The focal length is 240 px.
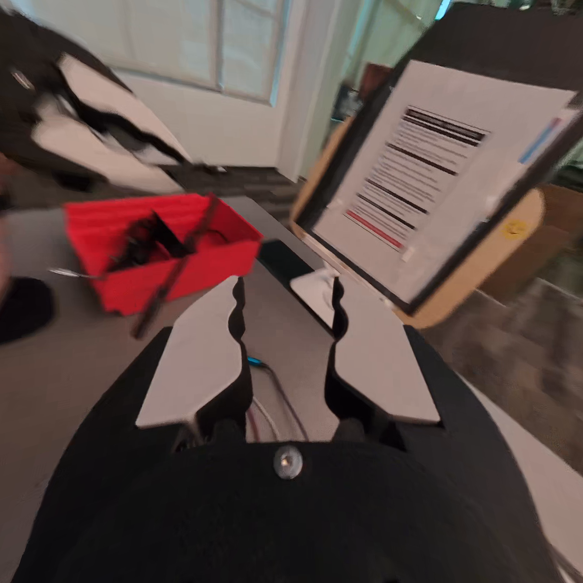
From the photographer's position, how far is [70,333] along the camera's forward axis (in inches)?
14.55

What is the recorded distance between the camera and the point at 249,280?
0.56m

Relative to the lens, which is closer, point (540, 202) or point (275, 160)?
point (540, 202)

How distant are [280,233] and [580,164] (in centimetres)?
675.9

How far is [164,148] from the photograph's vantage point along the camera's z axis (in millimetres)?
210

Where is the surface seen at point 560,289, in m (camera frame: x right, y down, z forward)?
(3.150, -0.020, 2.866)

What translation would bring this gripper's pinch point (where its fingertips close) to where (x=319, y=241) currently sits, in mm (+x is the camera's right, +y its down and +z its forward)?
(54, -89, 320)

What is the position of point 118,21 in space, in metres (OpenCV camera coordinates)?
(-1.338, -2.096, 1.896)

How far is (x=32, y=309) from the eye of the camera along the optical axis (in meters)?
0.36

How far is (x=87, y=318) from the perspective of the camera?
1.295 ft

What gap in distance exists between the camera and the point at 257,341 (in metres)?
0.44

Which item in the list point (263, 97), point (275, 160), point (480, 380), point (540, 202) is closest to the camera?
point (540, 202)

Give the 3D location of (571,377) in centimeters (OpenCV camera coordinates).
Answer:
(196.7, 60.7, 171.7)

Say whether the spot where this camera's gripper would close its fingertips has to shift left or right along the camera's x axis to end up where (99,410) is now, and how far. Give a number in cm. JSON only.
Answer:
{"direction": "left", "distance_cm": 4.9}

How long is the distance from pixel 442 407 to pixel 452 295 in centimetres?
33.3

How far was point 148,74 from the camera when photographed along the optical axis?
2178 mm

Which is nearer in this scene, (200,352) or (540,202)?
(200,352)

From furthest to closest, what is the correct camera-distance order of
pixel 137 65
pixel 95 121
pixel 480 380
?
pixel 137 65 → pixel 480 380 → pixel 95 121

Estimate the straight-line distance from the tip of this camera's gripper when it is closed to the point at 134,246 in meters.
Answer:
0.46

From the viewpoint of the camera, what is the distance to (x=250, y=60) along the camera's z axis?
2605 millimetres

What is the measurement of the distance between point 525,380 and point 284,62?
146.88 inches

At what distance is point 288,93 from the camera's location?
3.02 metres

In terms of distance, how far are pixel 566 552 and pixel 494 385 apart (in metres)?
1.47

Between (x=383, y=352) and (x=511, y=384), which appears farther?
(x=511, y=384)

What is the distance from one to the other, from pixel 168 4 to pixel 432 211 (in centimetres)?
303.1

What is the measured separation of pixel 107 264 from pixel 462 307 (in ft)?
7.88

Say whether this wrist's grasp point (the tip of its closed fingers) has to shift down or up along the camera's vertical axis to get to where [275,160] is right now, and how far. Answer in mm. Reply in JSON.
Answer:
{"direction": "up", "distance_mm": 1863}
